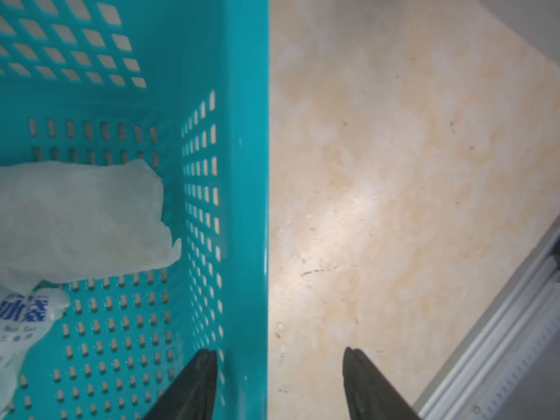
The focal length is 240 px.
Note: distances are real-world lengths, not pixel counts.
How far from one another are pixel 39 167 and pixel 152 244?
64 mm

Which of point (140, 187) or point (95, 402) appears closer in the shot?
point (140, 187)

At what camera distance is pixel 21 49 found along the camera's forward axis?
0.339 feet

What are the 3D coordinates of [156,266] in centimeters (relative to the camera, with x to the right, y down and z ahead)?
(-7.2, 3.1, 13.2)

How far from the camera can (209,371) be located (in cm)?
7.9

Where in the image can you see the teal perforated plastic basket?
(245,182)

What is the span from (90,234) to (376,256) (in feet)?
0.719

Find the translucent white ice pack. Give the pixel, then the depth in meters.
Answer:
(55,217), 0.113 meters

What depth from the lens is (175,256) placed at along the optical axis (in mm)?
139

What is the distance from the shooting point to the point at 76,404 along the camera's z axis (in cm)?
14.6

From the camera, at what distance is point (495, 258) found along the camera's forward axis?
0.285 m

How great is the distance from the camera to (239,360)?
0.073 m

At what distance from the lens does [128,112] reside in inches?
5.21

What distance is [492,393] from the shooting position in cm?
32.4

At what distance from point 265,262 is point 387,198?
0.179 metres

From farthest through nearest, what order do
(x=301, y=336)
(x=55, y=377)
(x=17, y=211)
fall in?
(x=301, y=336)
(x=55, y=377)
(x=17, y=211)

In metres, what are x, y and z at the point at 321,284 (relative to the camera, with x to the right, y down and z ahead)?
(0.037, 0.062, 0.208)

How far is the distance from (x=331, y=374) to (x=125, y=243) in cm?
21.7

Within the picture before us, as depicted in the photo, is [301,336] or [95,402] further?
[301,336]
